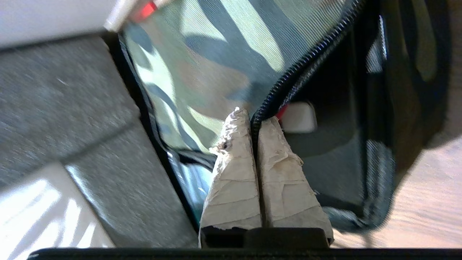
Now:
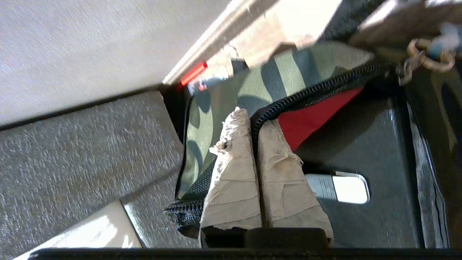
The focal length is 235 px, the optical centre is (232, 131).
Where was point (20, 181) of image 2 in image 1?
out of view
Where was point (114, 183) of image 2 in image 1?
[52, 142]
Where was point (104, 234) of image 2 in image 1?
[44, 198]
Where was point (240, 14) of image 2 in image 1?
out of view
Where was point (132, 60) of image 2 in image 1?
out of view
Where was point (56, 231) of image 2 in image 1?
out of view
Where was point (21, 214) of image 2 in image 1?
out of view
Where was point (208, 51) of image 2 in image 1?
out of view
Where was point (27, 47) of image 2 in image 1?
out of view
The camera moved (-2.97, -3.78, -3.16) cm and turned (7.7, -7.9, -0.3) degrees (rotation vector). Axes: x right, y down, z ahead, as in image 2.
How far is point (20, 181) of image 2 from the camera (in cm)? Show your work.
Match in image 1: out of view, so can't triangulate
Depth ≈ 50.5 cm
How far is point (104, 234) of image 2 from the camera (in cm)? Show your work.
Match in image 1: (44, 198)
Lens distortion: small
With the camera's turn undone = (44, 198) rotated by (-7.7, 7.9, 0.3) degrees = (85, 225)
Shift in x = 85 − 104 = -19 px
Pixels from centre = 85 − 232 = -147 px
Depth = (focal length × move right − pixels from centre × move ahead) ÷ shift = (235 × (-2.97) − (-147) × (-3.16)) ÷ (-19) = (-697.95 − 464.52) ÷ (-19) = -1162.47 ÷ (-19) = 61.2 cm
